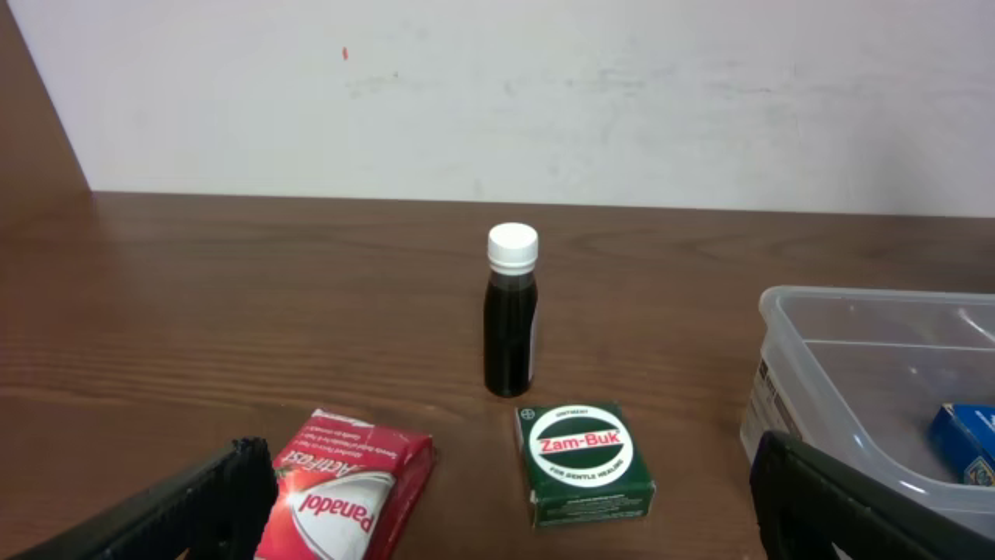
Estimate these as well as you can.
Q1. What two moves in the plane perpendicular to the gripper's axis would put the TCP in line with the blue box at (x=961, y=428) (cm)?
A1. It's 25.7 cm right and 12.4 cm down.

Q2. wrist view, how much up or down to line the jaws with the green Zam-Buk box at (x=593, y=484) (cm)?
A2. Approximately 13.4 cm down.

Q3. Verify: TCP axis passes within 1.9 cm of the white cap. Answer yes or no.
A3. No

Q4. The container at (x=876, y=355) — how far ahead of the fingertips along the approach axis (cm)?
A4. Roughly 16.7 cm.

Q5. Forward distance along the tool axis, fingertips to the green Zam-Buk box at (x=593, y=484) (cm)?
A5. 11.4 cm along the approach axis.

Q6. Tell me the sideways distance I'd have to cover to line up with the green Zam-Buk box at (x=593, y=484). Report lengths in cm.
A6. My estimate is 4.8 cm right.

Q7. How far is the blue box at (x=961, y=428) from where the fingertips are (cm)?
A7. The blue box at (x=961, y=428) is 31.9 cm away.

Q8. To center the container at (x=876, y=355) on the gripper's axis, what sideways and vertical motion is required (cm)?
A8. Shift 21.4 cm right and 9.1 cm down.

